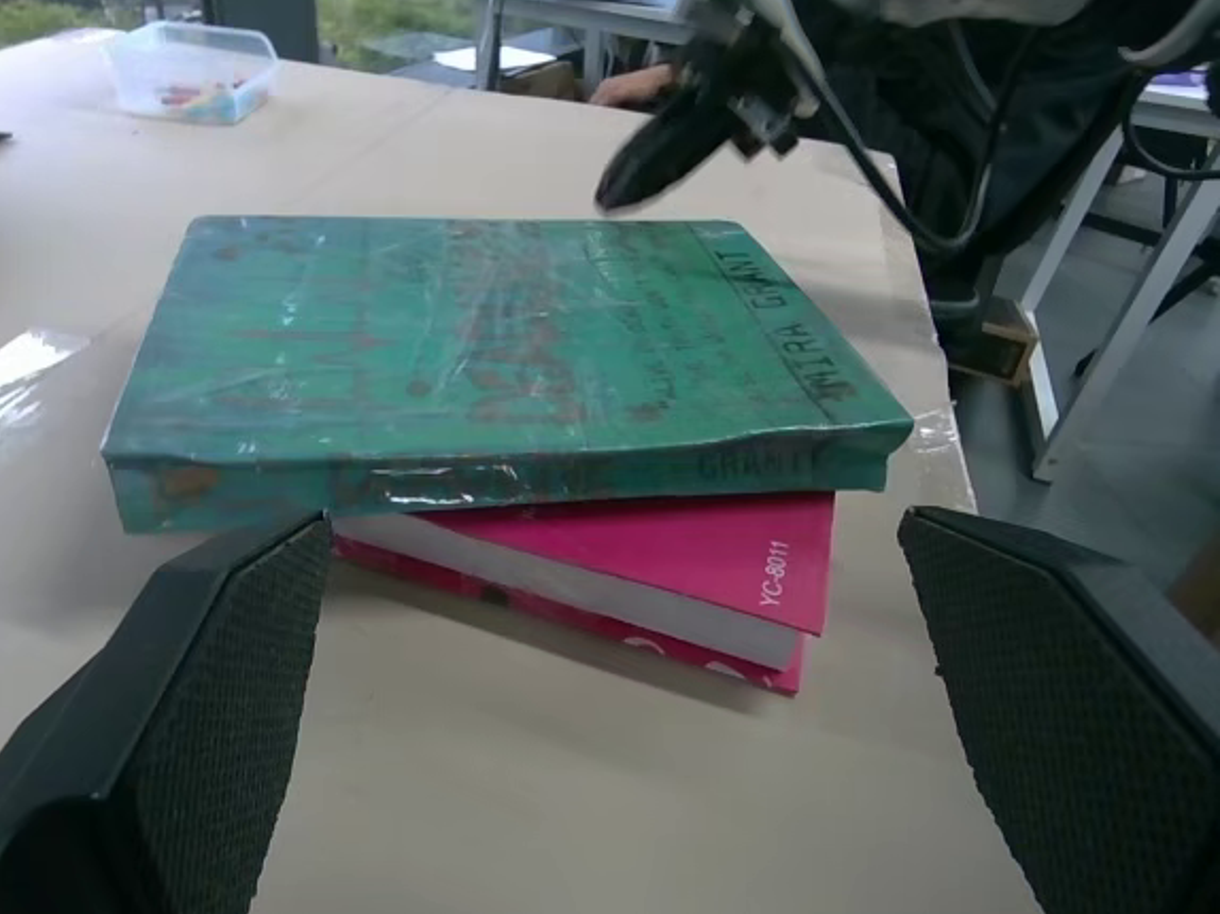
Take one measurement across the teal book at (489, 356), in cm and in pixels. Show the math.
Physical size ≈ 23.5 cm
Opposite edges: (130, 377), (841, 336)
Size in pixels = √((841 - 130)² + (377 - 336)²) = 712 px
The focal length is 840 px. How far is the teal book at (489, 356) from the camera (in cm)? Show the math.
Depth = focal length · physical size / size in pixels = 840 · 23.5 / 712 = 27.7 cm
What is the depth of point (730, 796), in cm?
21.2
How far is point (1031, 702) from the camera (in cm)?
7.7
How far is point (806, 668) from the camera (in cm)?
24.6
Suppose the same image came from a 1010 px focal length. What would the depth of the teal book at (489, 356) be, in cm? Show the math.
Depth = focal length · physical size / size in pixels = 1010 · 23.5 / 712 = 33.3 cm
